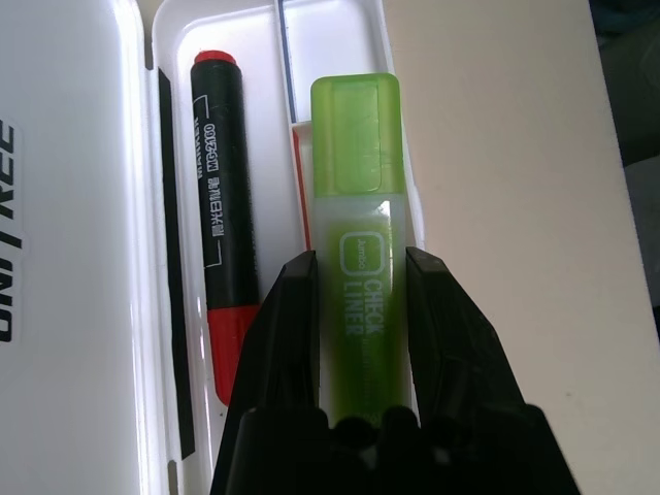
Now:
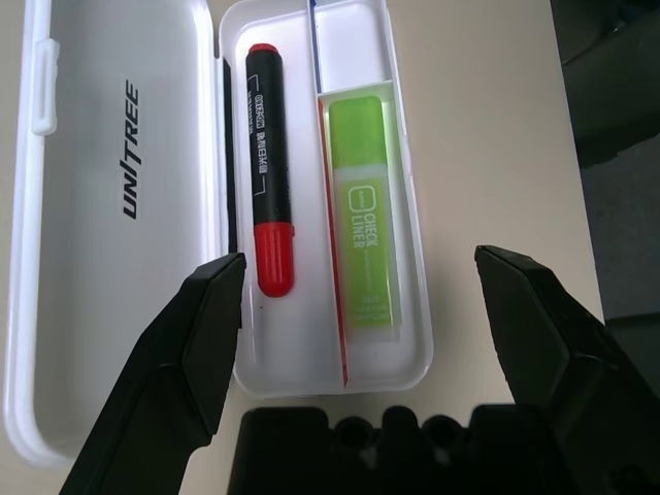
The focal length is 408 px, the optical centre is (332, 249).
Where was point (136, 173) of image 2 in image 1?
[12, 265]
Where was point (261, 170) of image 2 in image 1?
[215, 232]
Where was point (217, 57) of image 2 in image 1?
[149, 68]
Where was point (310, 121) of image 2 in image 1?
[282, 158]
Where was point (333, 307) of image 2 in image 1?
hidden
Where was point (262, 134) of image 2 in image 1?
[215, 180]
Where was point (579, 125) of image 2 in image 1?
hidden
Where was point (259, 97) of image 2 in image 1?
[210, 127]
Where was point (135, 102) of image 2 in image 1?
[9, 148]
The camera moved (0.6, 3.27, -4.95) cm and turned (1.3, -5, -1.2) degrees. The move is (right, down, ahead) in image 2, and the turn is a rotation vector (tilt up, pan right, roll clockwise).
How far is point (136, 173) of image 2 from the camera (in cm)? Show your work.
In image 1: (12, 265)
Lens distortion: small
Corrected for the turn = (12, 265) rotated by (-1.3, 5, 1.2) degrees = (65, 267)
Shift in y = 267 - 173 = 94 px
Pixels from centre = 267 - 249 = 18 px
Depth = (focal length × move down - pixels from centre × move ahead) / shift = (408 × 3.27 - 18 × (-4.95)) / 94 = (1334.16 - (-89.1)) / 94 = 1423.26 / 94 = 15.1 cm
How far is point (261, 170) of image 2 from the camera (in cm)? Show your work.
In image 1: (215, 232)
Lens distortion: small
Corrected for the turn = (215, 232) rotated by (-1.3, 5, 1.2) degrees = (253, 240)
Shift in y = 240 - 170 = 70 px
Pixels from centre = 240 - 249 = -9 px
Depth = (focal length × move down - pixels from centre × move ahead) / shift = (408 × 3.27 - (-9) × (-4.95)) / 70 = (1334.16 - 44.55) / 70 = 1289.61 / 70 = 18.4 cm
